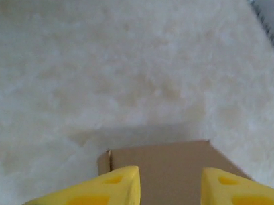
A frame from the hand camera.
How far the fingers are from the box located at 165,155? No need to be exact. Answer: 26 cm
